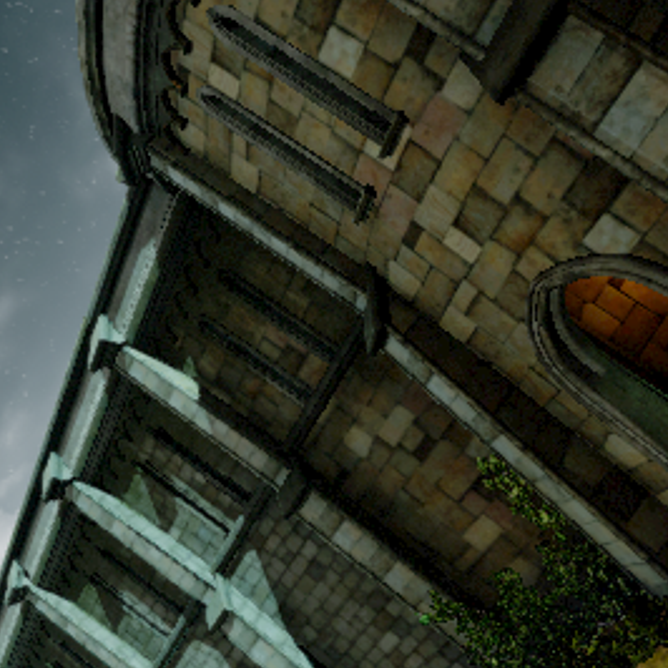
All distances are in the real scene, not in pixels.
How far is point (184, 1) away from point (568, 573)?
9.49 meters

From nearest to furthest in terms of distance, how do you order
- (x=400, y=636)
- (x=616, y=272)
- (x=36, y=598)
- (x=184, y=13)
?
(x=616, y=272) → (x=184, y=13) → (x=400, y=636) → (x=36, y=598)

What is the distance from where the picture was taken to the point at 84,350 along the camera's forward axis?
1542cm

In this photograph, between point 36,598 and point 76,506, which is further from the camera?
point 36,598

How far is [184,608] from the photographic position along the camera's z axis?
657 inches

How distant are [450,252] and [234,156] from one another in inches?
129

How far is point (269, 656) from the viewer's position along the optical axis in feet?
49.7

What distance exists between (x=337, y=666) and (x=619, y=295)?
9.07m

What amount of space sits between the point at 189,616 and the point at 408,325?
9.26 meters

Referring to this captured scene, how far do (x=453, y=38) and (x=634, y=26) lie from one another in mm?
1610

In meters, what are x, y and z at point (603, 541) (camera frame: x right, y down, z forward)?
(3.54, 2.78, 10.61)

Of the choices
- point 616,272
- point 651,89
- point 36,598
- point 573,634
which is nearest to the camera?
point 651,89

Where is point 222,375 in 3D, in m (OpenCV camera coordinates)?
(-2.07, 0.82, 14.64)

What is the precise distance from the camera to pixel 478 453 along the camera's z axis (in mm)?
12890

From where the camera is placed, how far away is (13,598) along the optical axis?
17753 mm

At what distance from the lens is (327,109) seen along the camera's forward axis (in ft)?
32.2

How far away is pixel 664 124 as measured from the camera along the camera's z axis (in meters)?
7.78

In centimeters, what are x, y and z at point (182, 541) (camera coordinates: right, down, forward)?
(-320, 436, 1615)

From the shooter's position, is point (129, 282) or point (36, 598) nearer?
point (129, 282)

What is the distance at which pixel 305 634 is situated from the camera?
50.2ft

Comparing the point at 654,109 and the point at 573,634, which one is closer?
the point at 654,109

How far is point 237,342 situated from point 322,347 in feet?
5.23

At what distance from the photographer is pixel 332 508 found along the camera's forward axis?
13695 mm
